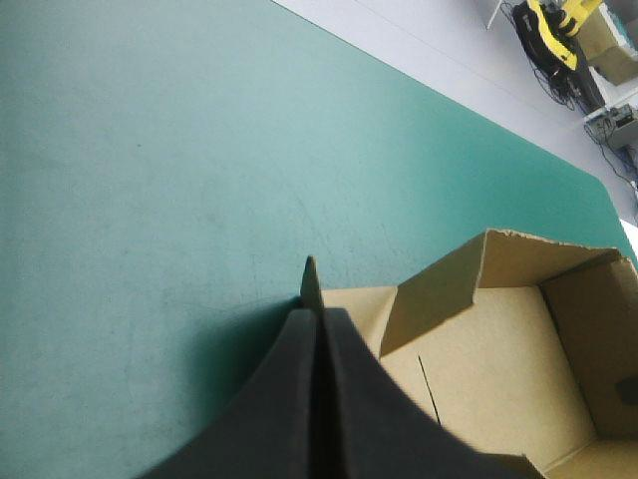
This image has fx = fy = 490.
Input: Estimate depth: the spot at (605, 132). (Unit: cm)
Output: The camera is 295.4 cm from the spot at (605, 132).
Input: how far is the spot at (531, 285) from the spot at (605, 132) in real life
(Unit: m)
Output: Roughly 2.869 m.
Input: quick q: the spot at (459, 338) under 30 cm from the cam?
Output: nope
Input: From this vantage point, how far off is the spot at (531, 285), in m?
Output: That's 0.561 m.
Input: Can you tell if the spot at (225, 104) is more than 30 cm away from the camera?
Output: yep
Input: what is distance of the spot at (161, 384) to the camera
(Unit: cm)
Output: 29.0 cm from the camera.
